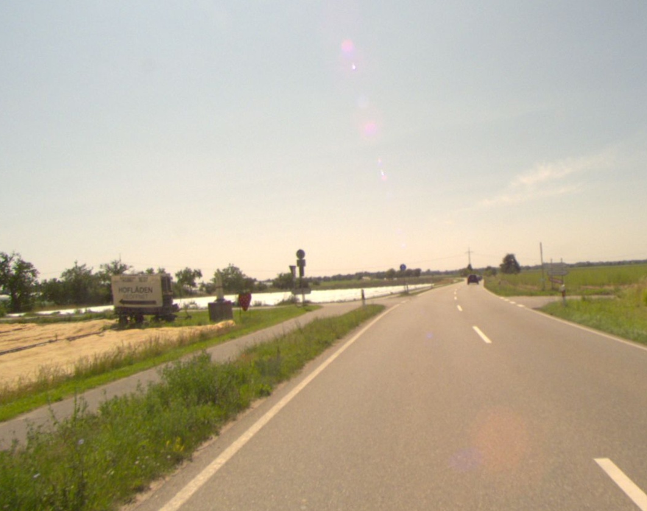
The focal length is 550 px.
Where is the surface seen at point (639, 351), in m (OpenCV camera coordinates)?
(6.44, 1.90, 10.20)

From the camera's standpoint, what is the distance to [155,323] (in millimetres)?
32706

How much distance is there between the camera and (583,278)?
44.5m

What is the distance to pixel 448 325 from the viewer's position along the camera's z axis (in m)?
17.3

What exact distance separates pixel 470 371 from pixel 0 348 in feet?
85.4

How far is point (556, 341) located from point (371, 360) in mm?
4743

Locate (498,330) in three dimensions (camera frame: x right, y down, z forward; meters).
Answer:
(5.15, 2.11, 15.19)

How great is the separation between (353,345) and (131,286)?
25.1m

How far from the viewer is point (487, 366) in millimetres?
9311

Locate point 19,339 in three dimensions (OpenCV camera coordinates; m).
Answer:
(-16.22, 4.69, 33.89)

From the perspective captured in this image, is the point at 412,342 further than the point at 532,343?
Yes

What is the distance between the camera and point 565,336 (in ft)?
42.9

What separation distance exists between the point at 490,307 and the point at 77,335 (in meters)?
22.4

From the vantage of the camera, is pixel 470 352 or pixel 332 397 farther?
pixel 470 352

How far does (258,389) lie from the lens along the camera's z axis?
8.24 m

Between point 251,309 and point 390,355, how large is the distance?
2719 cm

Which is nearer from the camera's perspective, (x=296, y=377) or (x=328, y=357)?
(x=296, y=377)

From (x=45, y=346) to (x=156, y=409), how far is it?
23253 millimetres

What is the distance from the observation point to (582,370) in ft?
27.9

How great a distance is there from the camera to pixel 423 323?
18.3 meters

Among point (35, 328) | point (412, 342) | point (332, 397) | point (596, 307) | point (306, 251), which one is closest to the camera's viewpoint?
point (332, 397)

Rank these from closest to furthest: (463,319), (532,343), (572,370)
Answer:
(572,370), (532,343), (463,319)

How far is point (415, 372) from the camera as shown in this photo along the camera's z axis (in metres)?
9.23
